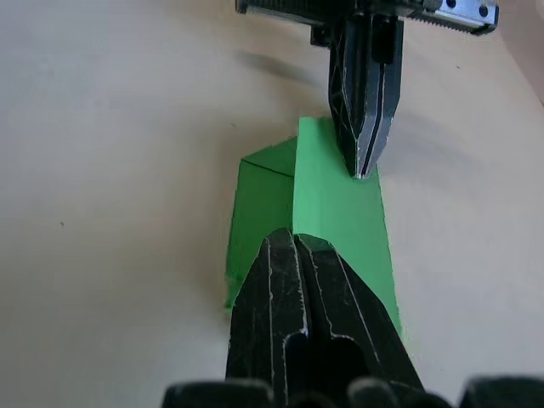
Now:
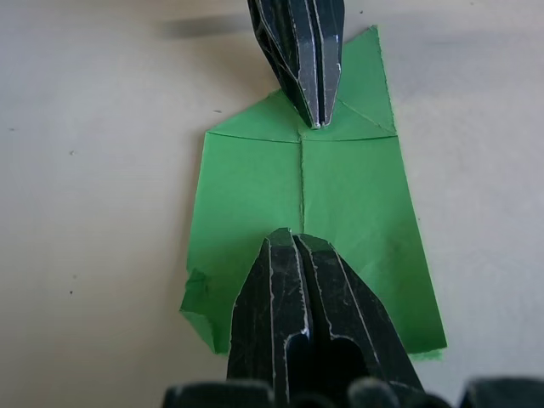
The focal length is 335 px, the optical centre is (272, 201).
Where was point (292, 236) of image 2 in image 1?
on the gripper
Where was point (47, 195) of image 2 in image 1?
[49, 136]
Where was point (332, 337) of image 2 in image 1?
on the gripper
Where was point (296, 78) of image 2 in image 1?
moved
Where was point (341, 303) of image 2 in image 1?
on the gripper
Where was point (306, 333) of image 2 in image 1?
on the gripper
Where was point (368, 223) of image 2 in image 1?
hidden
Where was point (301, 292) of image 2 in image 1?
on the gripper
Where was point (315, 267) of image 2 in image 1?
on the gripper
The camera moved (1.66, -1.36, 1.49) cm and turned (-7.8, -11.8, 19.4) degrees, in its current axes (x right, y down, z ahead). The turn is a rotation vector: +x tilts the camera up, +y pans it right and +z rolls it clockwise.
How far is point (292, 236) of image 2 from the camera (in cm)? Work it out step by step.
Same point in image 1: it moves with the camera, so can't triangulate
Depth ~ 9.1 cm
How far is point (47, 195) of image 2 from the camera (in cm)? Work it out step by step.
Same point in image 1: (49, 136)
Lens distortion: small
With the camera's turn undone = (49, 136) rotated by (7.8, 11.8, -19.4) degrees = (119, 159)
Shift in x = 119 - 47 = 72 px
Pixels from centre = 119 - 272 = -153 px
Depth = (focal length * move right - pixels from centre * move ahead) / shift = (335 * 1.66 - (-153) * 1.49) / 72 = (556.1 - (-227.97)) / 72 = 784.07 / 72 = 10.9 cm
